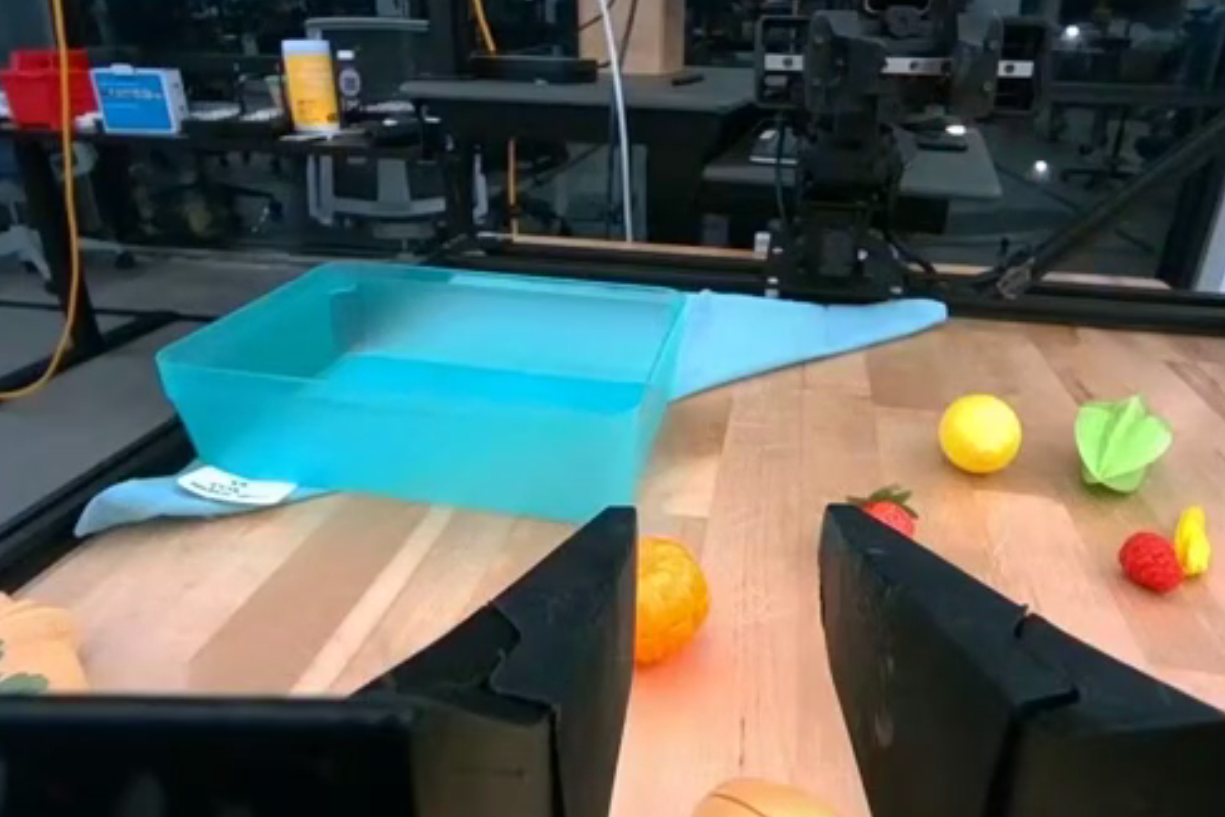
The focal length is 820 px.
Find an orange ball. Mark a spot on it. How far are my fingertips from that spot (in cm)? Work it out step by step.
Where the fingertips would meet: at (734, 542), depth ≈ 11.0 cm
Orange ball: at (670, 584), depth ≈ 30.6 cm
Forward = object depth - fingertip depth = 30.6 - 11.0 = 19.6 cm
Right of the fingertips ≈ -0.6 cm
Down from the fingertips ≈ 5.0 cm
Distance = sqrt(forward^2 + right^2 + down^2) = sqrt(19.6^2 + (-0.6)^2 + 5.0^2) = 20.2 cm
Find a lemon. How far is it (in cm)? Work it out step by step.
Location: (979, 431)
Opposite edges: (939, 434), (1019, 434)
Apparent size = 1019 - 939 = 80 px
Real size ≈ 4.2 cm
Distance = focal length * real size / apparent size = 820 * 4.2 / 80 = 43.0 cm
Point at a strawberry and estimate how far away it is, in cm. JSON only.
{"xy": [1150, 566], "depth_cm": 36.2}
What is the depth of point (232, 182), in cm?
351.3
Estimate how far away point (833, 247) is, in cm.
70.6
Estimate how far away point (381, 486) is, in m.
0.413
